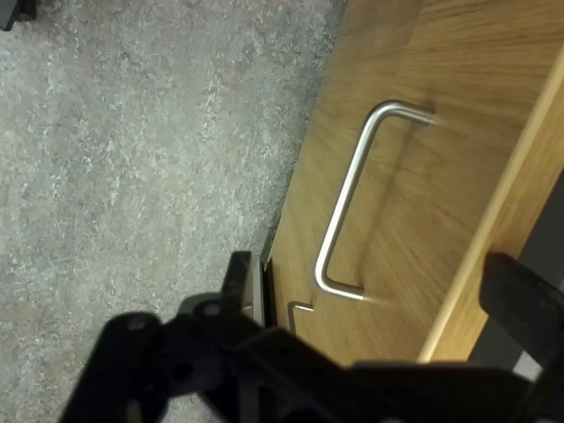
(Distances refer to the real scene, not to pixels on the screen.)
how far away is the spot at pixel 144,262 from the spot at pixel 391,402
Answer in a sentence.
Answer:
The straight-line distance between the spot at pixel 391,402 and the spot at pixel 144,262 is 106 cm.
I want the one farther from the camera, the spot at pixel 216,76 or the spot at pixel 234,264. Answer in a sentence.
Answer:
As for the spot at pixel 216,76 and the spot at pixel 234,264, the farther away is the spot at pixel 216,76.
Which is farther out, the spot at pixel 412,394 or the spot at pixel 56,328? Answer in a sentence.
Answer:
For the spot at pixel 412,394 versus the spot at pixel 56,328, the deeper object is the spot at pixel 56,328.
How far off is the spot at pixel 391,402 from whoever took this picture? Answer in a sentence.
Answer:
The z-distance from the camera to the spot at pixel 391,402 is 8 cm.
